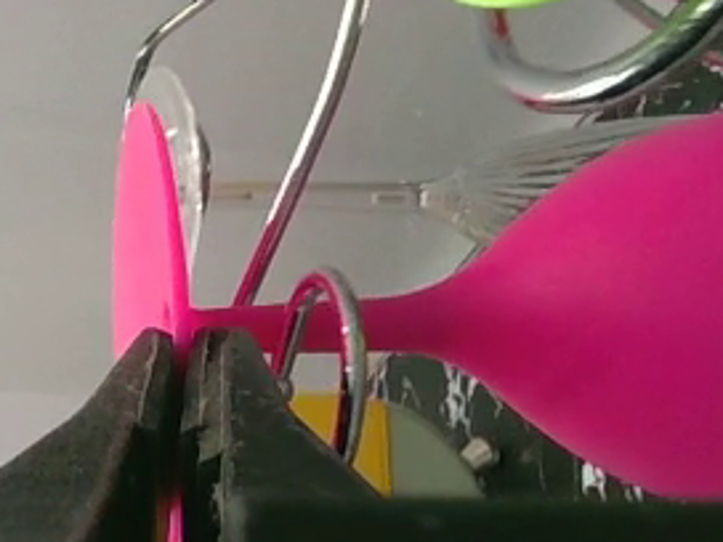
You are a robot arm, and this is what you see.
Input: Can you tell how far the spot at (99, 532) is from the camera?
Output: 7.4 cm, roughly.
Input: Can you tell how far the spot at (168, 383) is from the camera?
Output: 13.1 cm, roughly.
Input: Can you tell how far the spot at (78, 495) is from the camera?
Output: 8.3 cm, roughly.
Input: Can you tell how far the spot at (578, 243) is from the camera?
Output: 17.9 cm, roughly.
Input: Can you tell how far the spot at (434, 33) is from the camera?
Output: 64.6 cm, roughly.
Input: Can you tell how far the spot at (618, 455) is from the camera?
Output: 18.5 cm, roughly.
